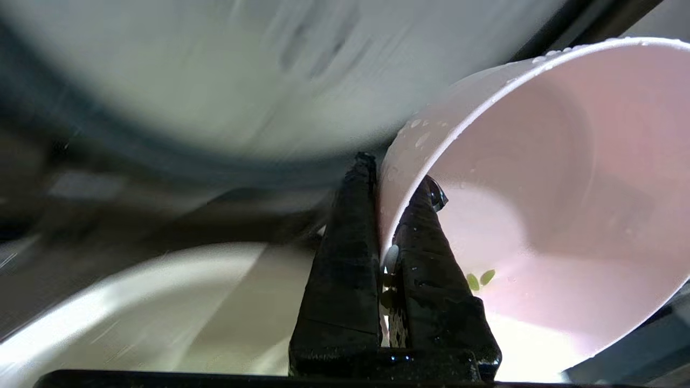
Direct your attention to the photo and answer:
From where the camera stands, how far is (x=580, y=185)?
0.165 metres

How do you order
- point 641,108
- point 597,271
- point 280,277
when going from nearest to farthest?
point 641,108, point 597,271, point 280,277

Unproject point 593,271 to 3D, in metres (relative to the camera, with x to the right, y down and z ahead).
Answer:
(0.121, 0.035, 0.166)

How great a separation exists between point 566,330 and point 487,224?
2.42 inches

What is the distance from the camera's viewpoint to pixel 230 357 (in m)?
0.233

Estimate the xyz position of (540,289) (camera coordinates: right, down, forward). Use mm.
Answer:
(99, 46, 175)

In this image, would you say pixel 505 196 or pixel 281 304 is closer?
pixel 505 196

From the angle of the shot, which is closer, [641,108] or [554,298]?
[641,108]

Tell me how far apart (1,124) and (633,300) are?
325 mm

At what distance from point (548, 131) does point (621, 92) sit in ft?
0.096

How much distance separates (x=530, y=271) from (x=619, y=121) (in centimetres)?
8.1

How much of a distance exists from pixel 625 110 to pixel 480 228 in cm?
7.5

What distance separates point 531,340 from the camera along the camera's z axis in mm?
167

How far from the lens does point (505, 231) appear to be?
0.576ft

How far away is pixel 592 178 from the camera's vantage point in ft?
0.530

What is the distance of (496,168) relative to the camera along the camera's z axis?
6.30 inches

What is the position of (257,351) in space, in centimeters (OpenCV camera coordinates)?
(-6.1, 10.8, 24.5)

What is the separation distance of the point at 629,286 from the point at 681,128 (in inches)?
2.81

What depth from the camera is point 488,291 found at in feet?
0.596

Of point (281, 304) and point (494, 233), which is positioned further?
point (281, 304)

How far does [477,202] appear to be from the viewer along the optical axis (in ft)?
0.547

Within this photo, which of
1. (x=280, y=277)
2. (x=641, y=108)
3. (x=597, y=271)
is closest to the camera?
(x=641, y=108)

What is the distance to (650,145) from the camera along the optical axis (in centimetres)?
14.1
